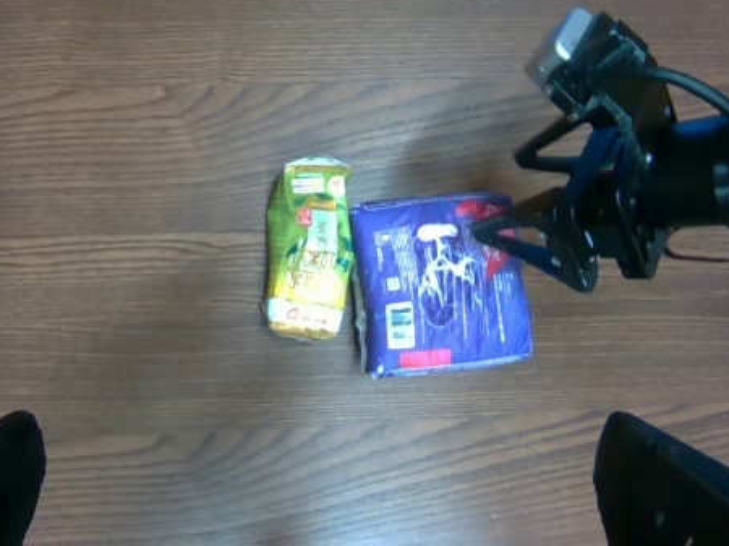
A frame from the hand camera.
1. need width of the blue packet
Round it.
Roughly 12 cm.
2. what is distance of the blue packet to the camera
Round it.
The depth is 38 cm.
